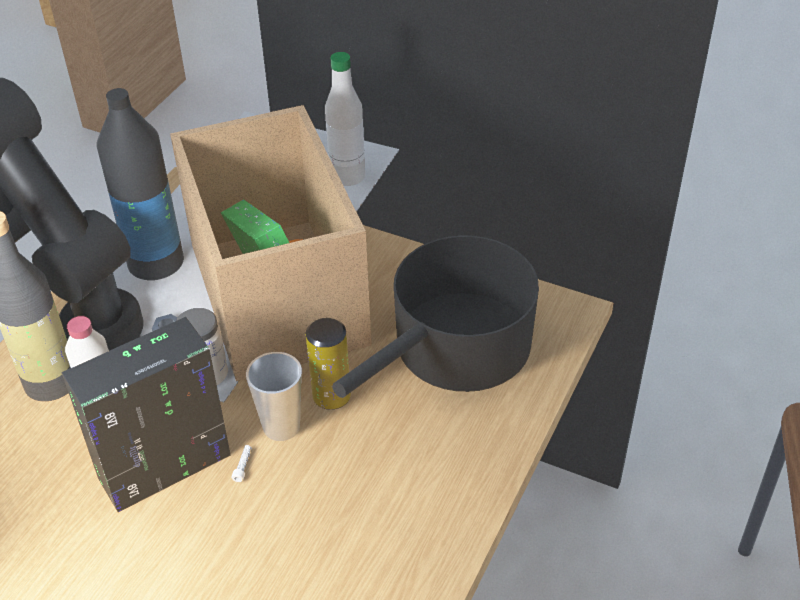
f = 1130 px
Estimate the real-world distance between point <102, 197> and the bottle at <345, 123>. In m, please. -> 1.64
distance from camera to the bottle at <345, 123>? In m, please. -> 1.80
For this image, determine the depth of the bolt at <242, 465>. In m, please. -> 1.47
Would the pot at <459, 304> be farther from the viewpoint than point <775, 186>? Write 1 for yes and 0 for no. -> 0
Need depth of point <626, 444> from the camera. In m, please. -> 2.39
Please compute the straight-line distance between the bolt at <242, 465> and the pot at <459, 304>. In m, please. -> 0.42
